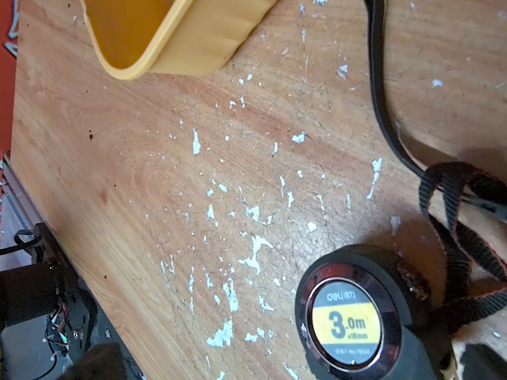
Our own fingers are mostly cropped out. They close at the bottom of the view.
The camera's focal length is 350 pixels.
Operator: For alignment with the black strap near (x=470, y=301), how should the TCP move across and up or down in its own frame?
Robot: 72mm right, then 24mm down
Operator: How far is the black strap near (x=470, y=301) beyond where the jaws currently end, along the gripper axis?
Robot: 45mm
